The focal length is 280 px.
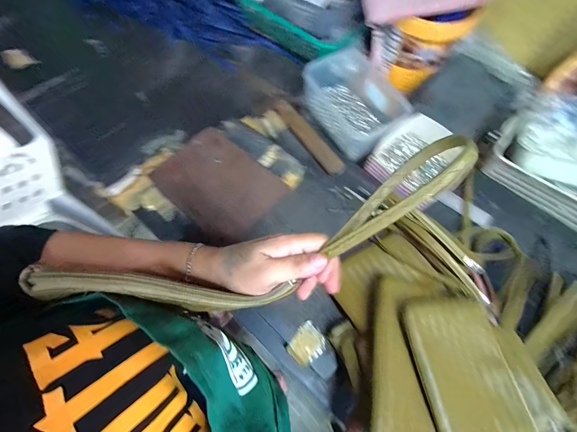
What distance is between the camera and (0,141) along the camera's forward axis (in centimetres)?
102.7

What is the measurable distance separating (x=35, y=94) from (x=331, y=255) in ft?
2.441

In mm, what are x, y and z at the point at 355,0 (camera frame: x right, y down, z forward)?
(138, -442, 564)

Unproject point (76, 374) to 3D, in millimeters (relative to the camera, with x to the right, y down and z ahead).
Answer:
(-123, 92, 159)

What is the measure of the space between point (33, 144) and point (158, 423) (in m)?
1.273

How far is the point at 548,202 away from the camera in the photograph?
0.485 metres

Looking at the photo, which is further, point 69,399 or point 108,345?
point 108,345

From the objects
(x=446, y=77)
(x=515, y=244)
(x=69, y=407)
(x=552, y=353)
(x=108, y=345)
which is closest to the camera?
(x=69, y=407)

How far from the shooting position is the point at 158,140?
539mm

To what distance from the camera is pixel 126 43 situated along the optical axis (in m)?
0.629

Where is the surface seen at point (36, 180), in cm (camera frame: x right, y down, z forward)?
(-92.1, -12.9, 100.7)

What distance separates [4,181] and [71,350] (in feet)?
3.942

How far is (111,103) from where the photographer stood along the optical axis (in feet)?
1.916

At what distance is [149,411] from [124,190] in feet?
1.379

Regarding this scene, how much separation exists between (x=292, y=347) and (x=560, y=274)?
409 millimetres

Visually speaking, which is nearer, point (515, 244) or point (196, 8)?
point (515, 244)

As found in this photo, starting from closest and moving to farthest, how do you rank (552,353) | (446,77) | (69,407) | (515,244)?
(69,407)
(552,353)
(515,244)
(446,77)

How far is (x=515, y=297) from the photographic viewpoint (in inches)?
15.81

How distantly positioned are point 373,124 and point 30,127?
120.1 centimetres

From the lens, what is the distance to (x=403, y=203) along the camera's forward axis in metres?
0.193

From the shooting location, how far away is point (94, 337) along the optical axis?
0.176m

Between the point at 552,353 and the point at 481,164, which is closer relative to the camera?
the point at 552,353

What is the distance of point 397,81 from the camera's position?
1.959 ft
